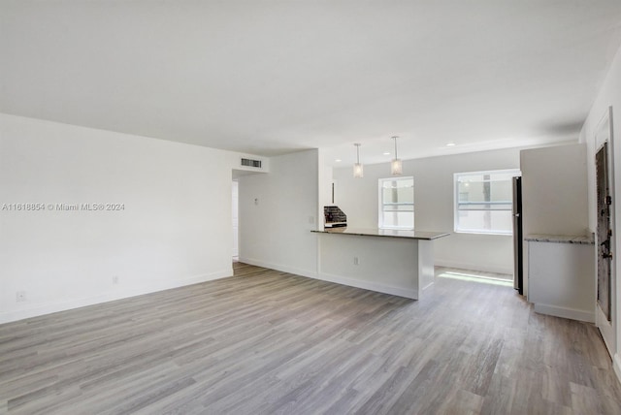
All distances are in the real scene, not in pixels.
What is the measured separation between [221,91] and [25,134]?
9.17ft

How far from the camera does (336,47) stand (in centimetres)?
203

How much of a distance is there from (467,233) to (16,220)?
7.43 meters

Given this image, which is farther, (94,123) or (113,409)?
(94,123)

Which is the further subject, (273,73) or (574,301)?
(574,301)

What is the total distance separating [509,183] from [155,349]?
6.58 metres

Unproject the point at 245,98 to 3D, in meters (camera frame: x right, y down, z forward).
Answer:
(-0.67, -1.13, 2.94)

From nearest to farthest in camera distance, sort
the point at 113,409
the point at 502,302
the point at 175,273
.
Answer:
the point at 113,409, the point at 502,302, the point at 175,273

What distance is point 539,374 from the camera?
2305 mm

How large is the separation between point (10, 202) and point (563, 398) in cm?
580

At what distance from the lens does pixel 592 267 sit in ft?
10.9

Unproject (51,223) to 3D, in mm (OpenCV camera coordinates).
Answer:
(-3387, 210, 3730)

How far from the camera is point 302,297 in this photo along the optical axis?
172 inches

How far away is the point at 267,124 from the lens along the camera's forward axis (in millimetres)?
3855

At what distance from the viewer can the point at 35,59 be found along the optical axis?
217 centimetres

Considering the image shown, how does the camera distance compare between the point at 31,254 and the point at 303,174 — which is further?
the point at 303,174

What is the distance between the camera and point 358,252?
4961 millimetres

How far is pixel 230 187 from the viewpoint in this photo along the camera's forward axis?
5.68 metres

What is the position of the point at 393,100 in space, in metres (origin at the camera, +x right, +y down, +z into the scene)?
(0.87, -1.13, 3.00)

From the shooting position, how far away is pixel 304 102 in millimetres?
3059

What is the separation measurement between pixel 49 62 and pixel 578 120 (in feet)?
19.2

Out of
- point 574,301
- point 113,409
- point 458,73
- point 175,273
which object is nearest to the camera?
point 113,409

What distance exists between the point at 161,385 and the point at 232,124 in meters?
3.00
